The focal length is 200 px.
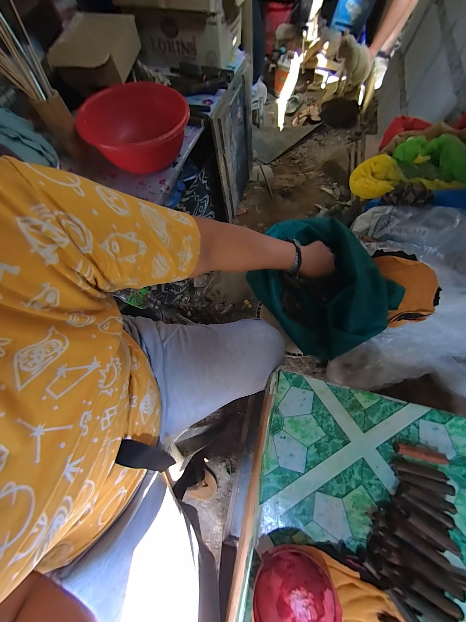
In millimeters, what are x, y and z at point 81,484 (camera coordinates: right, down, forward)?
(-160, 184, 214)

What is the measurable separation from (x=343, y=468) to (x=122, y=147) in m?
0.83

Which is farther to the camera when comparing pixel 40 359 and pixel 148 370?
pixel 148 370

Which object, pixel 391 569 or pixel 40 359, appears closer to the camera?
pixel 40 359

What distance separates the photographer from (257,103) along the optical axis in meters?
1.43

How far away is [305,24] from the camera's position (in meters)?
1.34

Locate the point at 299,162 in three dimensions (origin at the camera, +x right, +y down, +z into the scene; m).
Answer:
(0.463, -1.038, 1.410)

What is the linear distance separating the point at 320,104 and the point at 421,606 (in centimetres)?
232.5

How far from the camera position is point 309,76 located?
5.404 feet

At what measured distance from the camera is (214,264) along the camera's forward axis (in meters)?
0.35

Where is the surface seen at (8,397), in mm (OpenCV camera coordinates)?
(-184, 71, 166)

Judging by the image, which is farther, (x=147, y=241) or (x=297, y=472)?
(x=297, y=472)

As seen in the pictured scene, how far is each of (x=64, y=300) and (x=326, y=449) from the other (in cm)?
36.7

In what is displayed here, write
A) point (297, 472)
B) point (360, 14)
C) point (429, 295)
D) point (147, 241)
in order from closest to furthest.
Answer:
point (147, 241)
point (297, 472)
point (429, 295)
point (360, 14)

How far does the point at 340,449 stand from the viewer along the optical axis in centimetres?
28.8

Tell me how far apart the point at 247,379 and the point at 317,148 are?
69.56 inches

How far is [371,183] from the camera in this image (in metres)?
0.59

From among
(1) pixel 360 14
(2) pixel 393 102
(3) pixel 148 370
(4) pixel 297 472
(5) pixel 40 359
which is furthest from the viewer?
(1) pixel 360 14

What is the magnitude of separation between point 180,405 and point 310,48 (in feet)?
8.17

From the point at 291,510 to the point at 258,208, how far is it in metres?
1.23

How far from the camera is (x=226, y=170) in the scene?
2.883 feet

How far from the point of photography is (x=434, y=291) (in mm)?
459

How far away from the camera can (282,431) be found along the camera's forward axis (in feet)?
0.97
